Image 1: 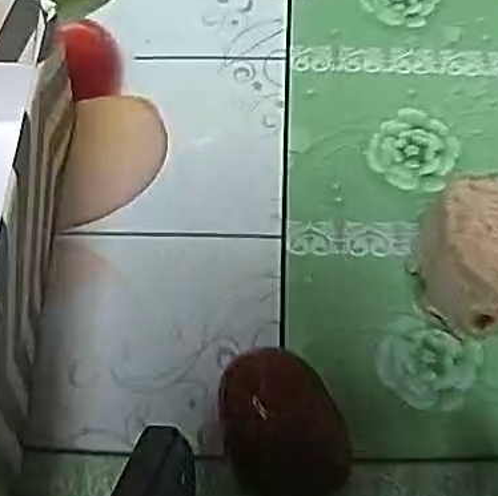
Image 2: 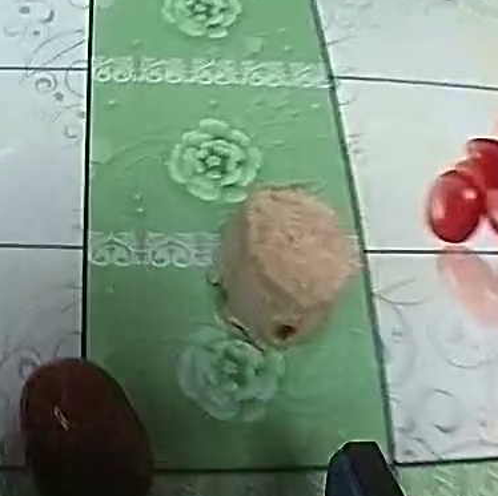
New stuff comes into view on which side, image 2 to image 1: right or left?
left

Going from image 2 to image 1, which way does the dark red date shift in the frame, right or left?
right

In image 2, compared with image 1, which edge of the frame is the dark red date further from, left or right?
right

